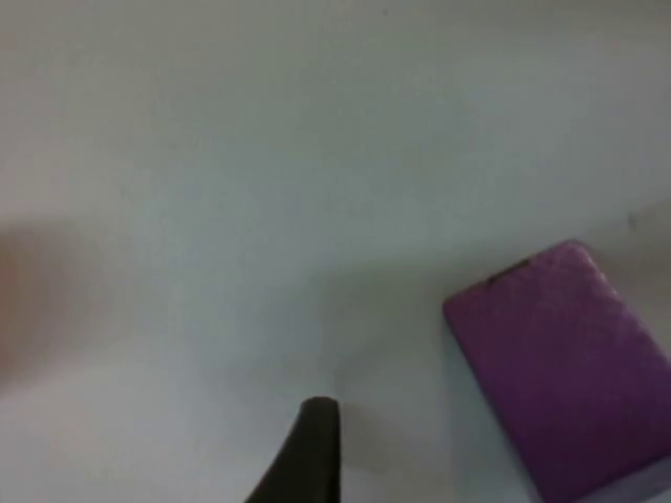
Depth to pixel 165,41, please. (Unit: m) 0.115 metres
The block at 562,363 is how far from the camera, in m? 0.111 metres
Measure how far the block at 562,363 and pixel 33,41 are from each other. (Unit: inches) 4.3 inches
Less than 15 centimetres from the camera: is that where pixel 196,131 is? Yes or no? yes
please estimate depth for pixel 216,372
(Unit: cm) 12.6 centimetres
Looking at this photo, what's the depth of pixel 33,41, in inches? 4.5 inches
